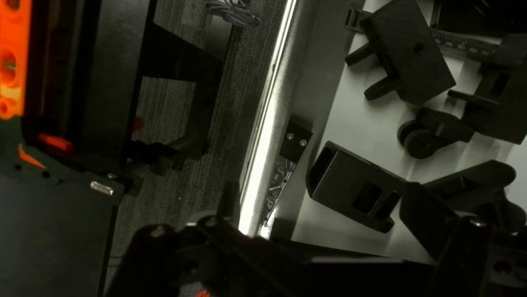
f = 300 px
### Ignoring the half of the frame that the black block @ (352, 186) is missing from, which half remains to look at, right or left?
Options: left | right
right

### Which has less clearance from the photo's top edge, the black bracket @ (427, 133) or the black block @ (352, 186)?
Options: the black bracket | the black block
the black bracket

